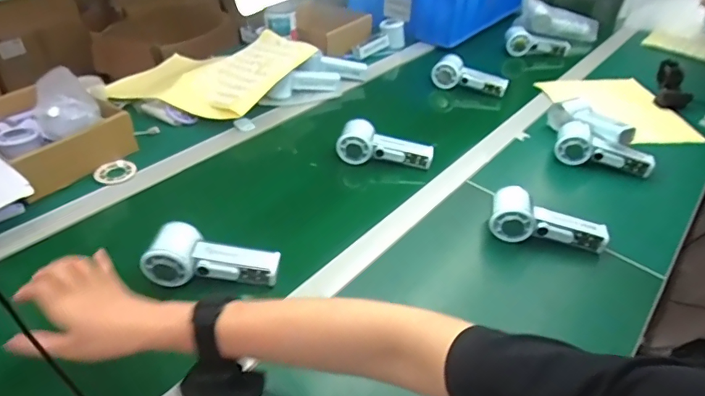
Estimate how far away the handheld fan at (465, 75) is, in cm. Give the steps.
Edges: (434, 65), (501, 97)
True size ≈ 15.3 cm
Apparent size = √((501 − 434)² + (97 − 65)²) = 74 px
Focal length ≈ 480 px
Distance from the camera = focal length × true size / apparent size = 480 × 15.3 / 74 = 99.2 cm
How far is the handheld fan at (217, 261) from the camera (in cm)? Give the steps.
Edges: (141, 255), (276, 280)
True size ≈ 16.4 cm
Apparent size = √((276 − 141)² + (280 − 255)²) = 137 px
Distance from the camera = focal length × true size / apparent size = 480 × 16.4 / 137 = 57.5 cm
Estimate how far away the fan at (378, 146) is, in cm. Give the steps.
Edges: (340, 133), (428, 169)
True size ≈ 15.2 cm
Apparent size = √((428 − 340)² + (169 − 133)²) = 95 px
Distance from the camera = focal length × true size / apparent size = 480 × 15.2 / 95 = 76.8 cm
